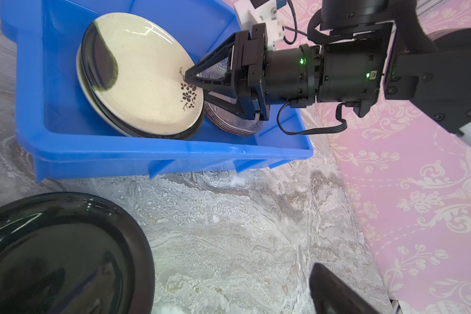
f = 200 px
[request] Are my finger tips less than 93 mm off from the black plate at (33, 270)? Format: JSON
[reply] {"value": false}
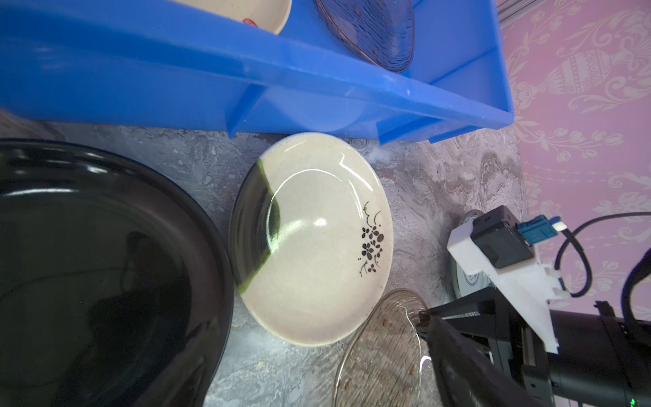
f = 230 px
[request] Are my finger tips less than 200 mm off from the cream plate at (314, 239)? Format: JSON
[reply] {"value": true}
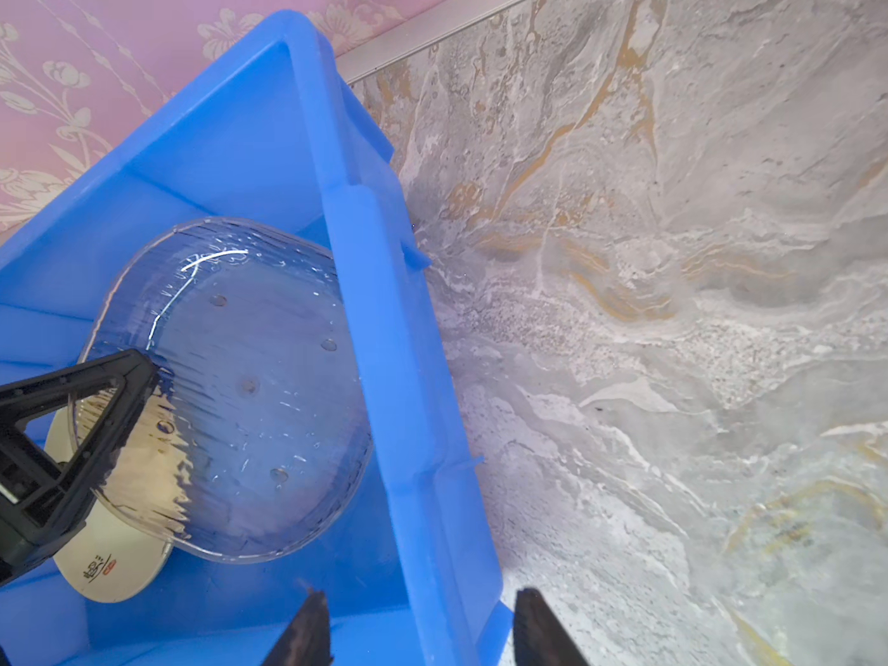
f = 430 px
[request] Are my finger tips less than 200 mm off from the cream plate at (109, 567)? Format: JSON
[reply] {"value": false}
